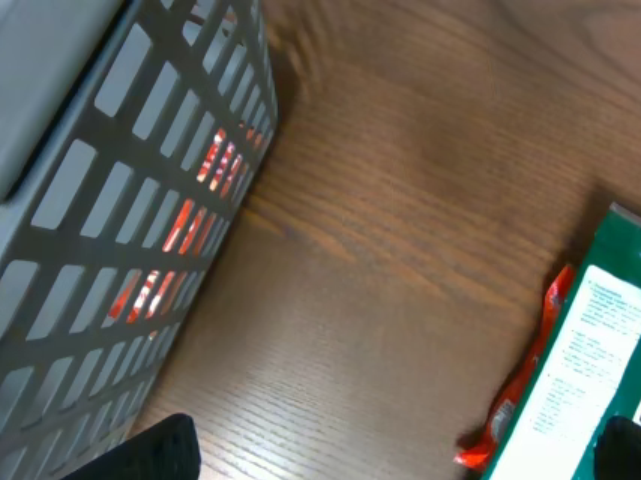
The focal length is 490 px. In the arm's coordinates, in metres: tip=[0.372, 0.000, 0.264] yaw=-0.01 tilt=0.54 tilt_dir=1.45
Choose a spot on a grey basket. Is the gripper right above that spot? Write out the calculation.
Grey basket: at (57, 270)
Spot straight below the gripper: (366, 345)
Gap right in the picture ≈ -0.097 m
Gap up in the picture ≈ 0.037 m
Picture right, in the arm's axes = (cos(yaw), sin(yaw)) = (cos(-0.01), sin(-0.01)) = (1.000, -0.010)
Picture up, in the arm's axes = (-sin(yaw), cos(yaw)) = (0.010, 1.000)
Move = gap right · picture right + gap up · picture up = -0.097 · (1.000, -0.010) + 0.037 · (0.010, 1.000) = (-0.097, 0.038) m
New position = tip + move = (0.372, 0.000) + (-0.097, 0.038) = (0.275, 0.038) m
Length of the move = √((-0.097)² + 0.038²) = 0.104 m
Lined up (within 0.02 m)? 0.104 ≥ 0.02, so no
